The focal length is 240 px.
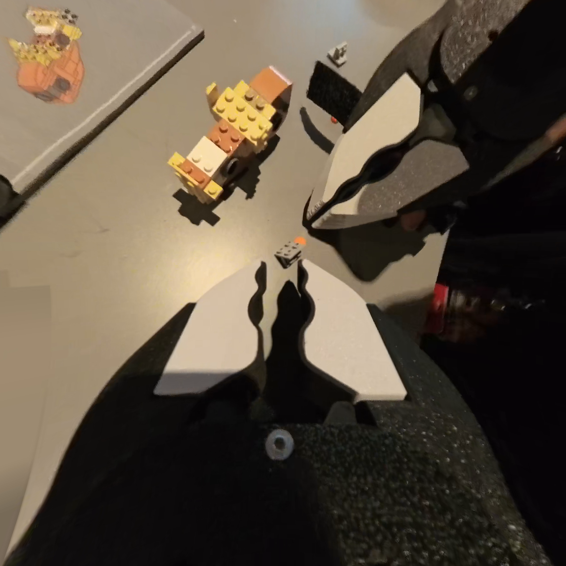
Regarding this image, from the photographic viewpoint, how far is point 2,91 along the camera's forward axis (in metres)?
0.135

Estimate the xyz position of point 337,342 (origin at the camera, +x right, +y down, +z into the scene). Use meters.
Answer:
(0.018, 0.019, 0.077)

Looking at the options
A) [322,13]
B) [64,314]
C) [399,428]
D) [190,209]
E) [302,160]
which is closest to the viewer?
[399,428]

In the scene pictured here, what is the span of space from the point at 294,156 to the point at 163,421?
0.636 ft

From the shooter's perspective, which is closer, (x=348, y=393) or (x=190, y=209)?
(x=348, y=393)

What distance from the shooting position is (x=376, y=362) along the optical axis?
7.1cm

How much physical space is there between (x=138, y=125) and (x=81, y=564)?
0.203 metres

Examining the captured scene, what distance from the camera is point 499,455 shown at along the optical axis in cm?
14.4

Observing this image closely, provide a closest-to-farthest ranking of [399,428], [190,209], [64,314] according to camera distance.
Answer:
[399,428] → [64,314] → [190,209]

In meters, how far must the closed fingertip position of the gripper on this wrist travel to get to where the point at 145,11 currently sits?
0.219

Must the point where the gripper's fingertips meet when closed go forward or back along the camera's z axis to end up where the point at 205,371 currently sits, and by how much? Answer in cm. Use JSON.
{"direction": "back", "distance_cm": 7.5}

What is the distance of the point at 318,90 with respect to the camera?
179mm

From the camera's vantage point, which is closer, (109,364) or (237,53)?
(109,364)

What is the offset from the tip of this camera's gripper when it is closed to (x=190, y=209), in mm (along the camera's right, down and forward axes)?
(-60, -38, 14)

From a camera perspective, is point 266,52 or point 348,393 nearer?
point 348,393

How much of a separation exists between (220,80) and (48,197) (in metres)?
0.149

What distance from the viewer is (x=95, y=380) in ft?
0.400

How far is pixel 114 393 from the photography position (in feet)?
0.204

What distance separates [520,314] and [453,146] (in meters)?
0.132

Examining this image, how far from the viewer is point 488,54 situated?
0.373ft

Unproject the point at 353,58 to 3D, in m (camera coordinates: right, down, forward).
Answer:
(0.071, -0.227, 0.240)

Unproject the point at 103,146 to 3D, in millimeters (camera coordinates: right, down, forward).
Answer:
(-112, -85, 149)

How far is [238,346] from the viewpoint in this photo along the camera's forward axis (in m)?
0.076

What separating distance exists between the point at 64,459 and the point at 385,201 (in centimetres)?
16.9

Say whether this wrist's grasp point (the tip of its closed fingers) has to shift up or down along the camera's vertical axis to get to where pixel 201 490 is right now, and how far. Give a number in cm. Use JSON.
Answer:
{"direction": "down", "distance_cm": 4.8}

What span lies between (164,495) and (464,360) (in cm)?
21.4

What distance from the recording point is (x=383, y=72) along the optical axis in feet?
0.433
